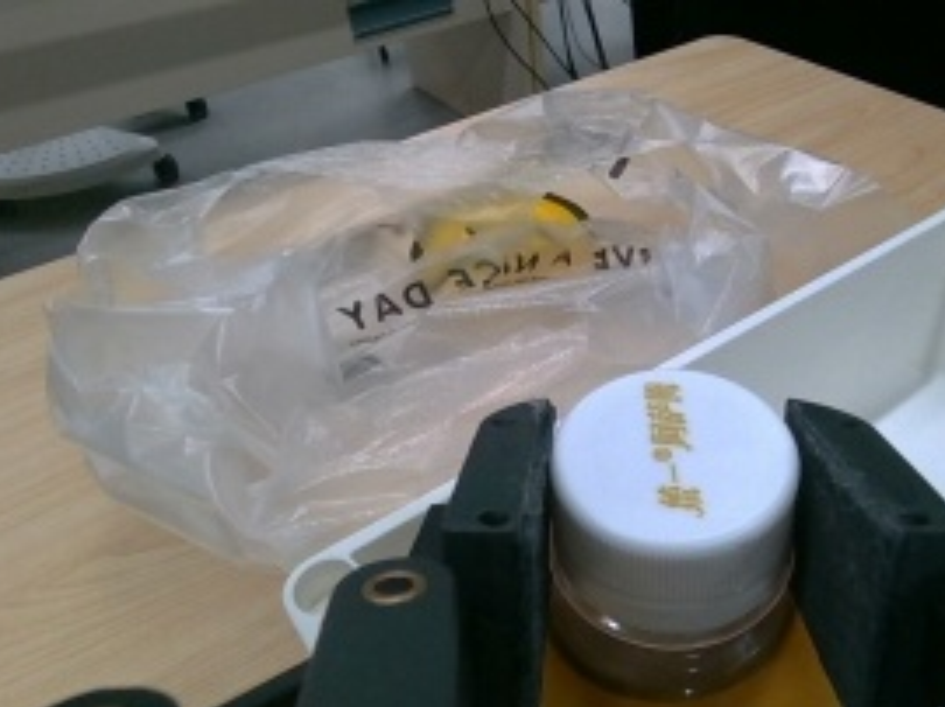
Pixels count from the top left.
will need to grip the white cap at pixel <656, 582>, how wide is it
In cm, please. 2.5
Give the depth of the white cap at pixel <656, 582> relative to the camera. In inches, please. 3.0
